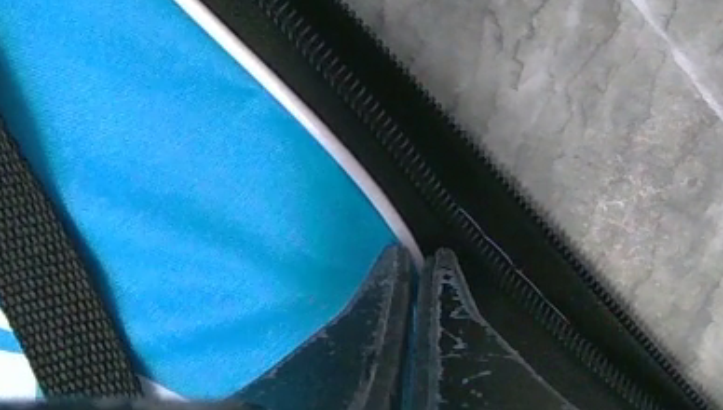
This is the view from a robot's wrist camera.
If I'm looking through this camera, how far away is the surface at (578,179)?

14.8 centimetres

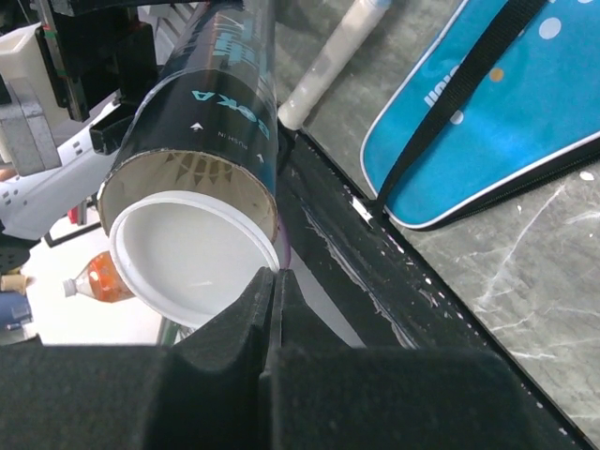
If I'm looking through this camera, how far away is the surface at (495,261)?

31.4 centimetres

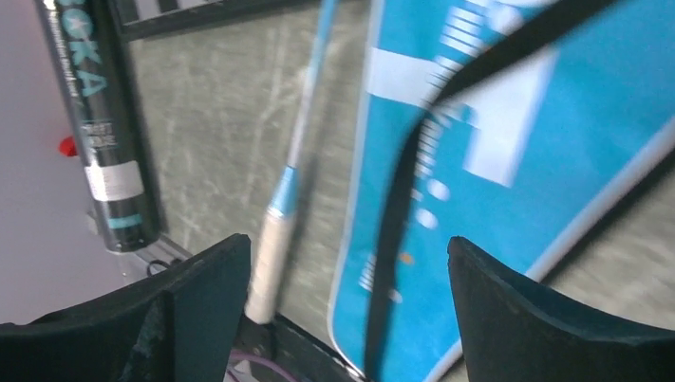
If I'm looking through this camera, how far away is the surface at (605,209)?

20.2 centimetres

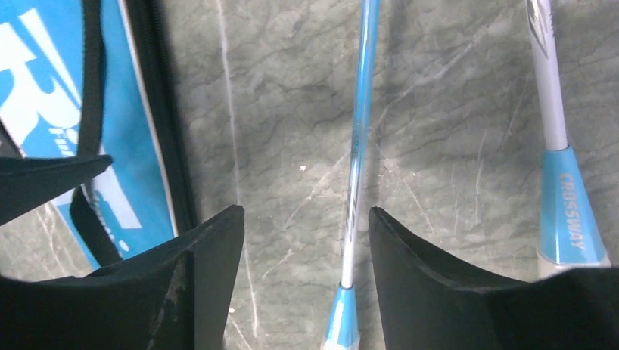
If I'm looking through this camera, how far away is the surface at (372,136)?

17.0 centimetres

